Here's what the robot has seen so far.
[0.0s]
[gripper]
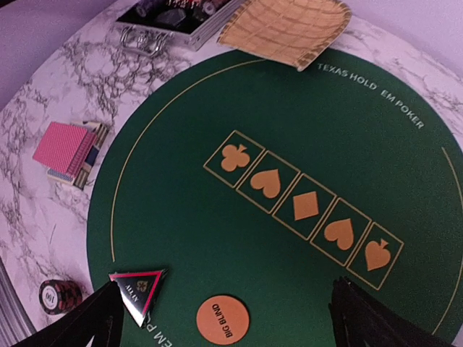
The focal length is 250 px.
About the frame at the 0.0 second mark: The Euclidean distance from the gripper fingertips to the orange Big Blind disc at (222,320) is 140 millimetres.
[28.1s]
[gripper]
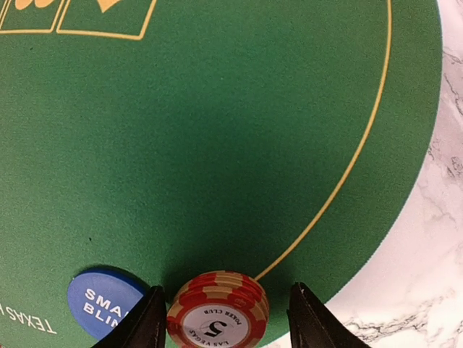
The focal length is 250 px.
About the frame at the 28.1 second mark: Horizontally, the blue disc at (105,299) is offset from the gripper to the left.
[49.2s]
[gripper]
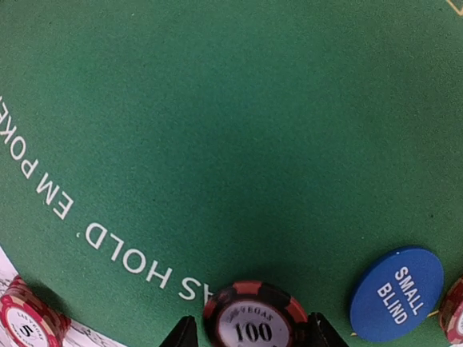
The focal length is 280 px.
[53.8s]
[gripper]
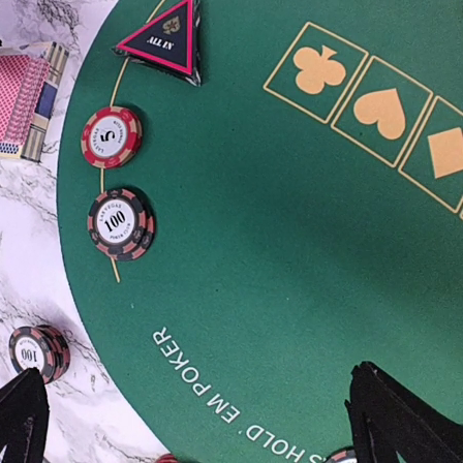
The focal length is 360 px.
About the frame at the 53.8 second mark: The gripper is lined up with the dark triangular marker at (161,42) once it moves 22 millimetres left and 93 millimetres up.
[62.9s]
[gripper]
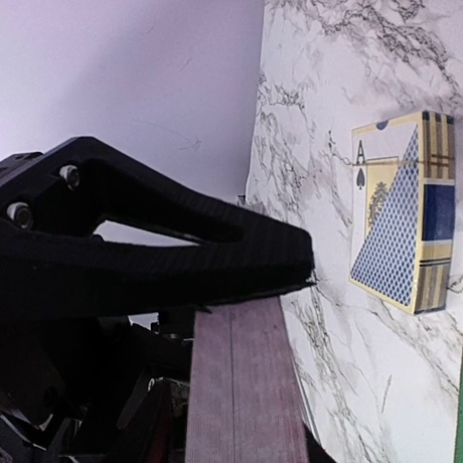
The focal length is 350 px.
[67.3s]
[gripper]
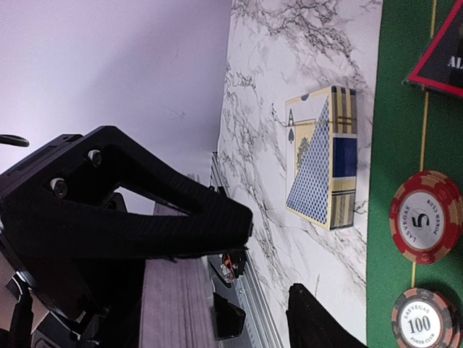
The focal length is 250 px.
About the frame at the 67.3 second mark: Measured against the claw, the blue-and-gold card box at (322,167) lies right.
